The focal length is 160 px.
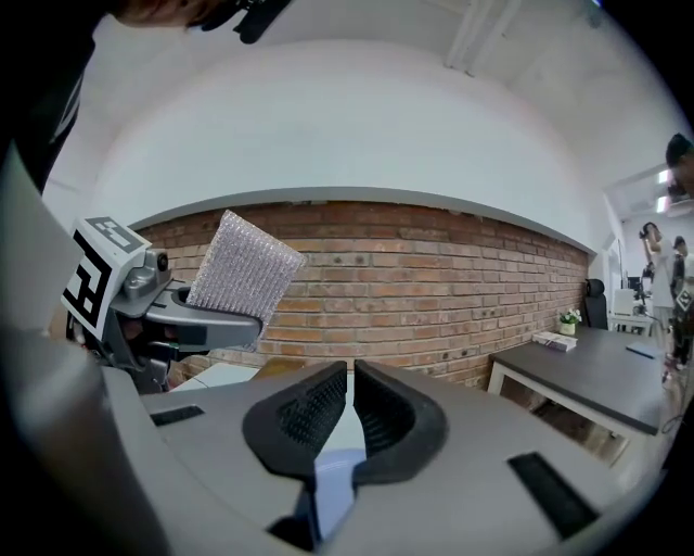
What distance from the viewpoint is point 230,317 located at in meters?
0.128

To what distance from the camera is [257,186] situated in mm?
492

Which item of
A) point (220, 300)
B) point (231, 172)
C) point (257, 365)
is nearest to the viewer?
point (220, 300)

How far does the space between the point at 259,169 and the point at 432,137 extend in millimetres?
716

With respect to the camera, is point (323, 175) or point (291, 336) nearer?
point (323, 175)

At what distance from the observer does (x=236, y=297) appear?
0.139 metres

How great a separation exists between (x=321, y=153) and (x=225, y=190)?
1.275 feet

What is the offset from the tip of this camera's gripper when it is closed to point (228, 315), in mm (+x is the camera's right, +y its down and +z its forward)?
(-107, -19, 23)

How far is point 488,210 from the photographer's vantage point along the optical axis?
56.8 centimetres

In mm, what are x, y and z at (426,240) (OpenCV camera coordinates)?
(320, -163, 658)

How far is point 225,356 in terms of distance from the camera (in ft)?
1.930

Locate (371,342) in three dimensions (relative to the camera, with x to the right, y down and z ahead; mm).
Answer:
(78, 255, 628)

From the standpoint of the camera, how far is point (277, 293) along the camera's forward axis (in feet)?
0.511

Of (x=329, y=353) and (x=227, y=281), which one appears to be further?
(x=329, y=353)

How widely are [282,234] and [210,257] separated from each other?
0.558 m

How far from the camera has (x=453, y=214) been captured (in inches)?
26.37

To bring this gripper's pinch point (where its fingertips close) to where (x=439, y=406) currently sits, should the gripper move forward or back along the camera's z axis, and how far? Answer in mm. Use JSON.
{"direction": "back", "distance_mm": 58}

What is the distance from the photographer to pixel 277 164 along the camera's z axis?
1.633 ft

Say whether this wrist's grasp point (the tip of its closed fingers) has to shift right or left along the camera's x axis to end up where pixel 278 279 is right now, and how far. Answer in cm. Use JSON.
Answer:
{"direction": "left", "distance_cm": 6.6}

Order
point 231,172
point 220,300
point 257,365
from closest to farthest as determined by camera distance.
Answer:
point 220,300 → point 231,172 → point 257,365

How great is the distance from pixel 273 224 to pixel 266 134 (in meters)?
0.391

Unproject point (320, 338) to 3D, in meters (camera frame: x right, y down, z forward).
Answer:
(-0.124, 0.235, 0.619)

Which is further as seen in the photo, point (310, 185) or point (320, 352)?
point (320, 352)

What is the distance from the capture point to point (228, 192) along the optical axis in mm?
485

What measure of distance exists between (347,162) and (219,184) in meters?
0.503

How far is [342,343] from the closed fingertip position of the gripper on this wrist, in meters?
0.556

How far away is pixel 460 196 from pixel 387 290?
1.550 feet
